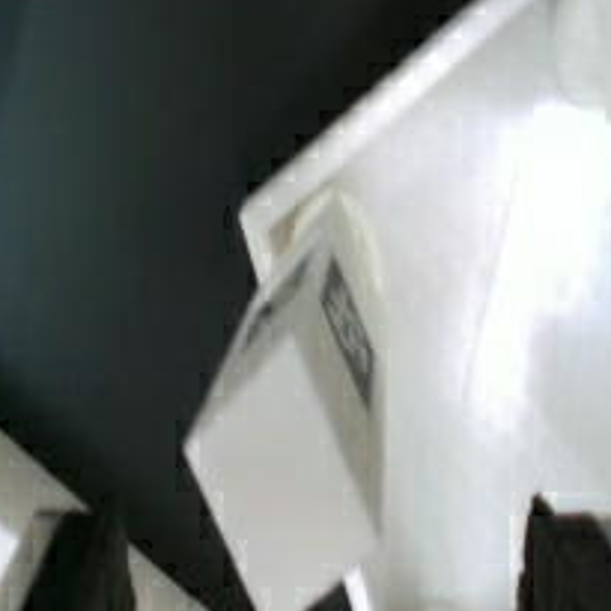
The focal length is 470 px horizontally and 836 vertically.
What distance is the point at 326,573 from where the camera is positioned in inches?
4.23

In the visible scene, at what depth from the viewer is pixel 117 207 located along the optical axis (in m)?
0.189

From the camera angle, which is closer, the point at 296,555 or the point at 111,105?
the point at 296,555

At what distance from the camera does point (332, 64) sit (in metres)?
0.186

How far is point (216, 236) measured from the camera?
0.192 m

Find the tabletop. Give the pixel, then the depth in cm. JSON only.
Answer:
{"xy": [529, 236], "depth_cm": 19.7}

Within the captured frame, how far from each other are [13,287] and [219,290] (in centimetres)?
8.3

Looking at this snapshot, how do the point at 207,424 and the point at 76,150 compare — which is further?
the point at 76,150

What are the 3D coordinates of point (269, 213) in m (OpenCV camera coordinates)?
(-0.013, -0.018, 0.166)

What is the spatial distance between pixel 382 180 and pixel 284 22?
0.053 metres

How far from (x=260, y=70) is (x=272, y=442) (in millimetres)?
108

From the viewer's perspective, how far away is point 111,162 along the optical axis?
187mm

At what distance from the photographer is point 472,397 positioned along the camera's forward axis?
0.204 m

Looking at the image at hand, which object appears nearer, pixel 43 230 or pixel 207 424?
pixel 207 424

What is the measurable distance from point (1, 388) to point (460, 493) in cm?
19.7

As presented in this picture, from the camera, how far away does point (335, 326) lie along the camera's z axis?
11.9cm

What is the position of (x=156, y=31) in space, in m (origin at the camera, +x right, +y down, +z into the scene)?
(-0.058, -0.060, 0.181)

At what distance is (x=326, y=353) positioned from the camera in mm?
109
